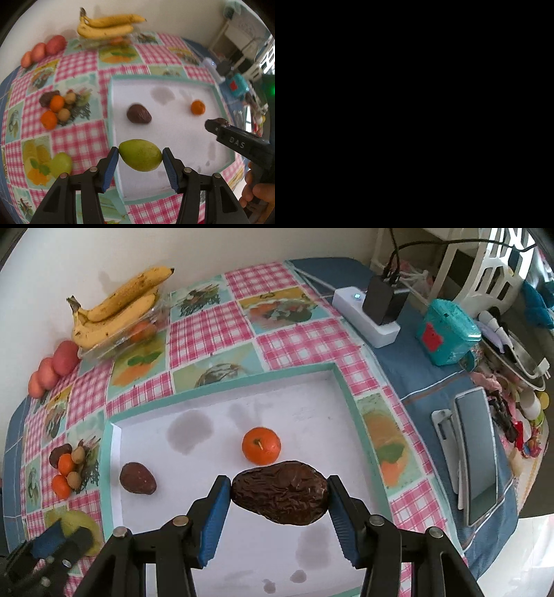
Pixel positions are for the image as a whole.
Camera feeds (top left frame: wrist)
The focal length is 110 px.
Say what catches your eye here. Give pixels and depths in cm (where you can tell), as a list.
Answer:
- green fruit (60, 163): 12.5 cm
- green mango (140, 157): 10.3 cm
- orange (198, 107): 21.1 cm
- white tray (112, 110)

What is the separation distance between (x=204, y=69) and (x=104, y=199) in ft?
1.56

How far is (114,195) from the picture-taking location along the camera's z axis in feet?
0.50

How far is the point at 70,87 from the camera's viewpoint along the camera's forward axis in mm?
200

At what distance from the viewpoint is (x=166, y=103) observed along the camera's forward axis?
22.7cm

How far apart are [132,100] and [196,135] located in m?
0.16

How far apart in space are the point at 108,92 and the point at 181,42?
17.11 inches

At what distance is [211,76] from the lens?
30.0cm

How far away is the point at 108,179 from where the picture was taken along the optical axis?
70 millimetres

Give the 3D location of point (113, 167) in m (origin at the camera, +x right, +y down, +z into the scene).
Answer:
(-0.023, 0.041, 0.087)

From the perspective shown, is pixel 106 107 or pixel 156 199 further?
pixel 106 107

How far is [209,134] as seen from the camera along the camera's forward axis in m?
0.22

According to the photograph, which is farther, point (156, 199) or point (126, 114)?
point (126, 114)

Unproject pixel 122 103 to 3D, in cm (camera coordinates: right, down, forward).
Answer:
(-3.2, -3.5, 20.8)

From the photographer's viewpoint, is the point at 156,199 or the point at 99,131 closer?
the point at 156,199

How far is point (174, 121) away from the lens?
0.707 ft

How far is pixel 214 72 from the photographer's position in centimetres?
30.0

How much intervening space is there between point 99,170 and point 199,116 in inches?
9.71
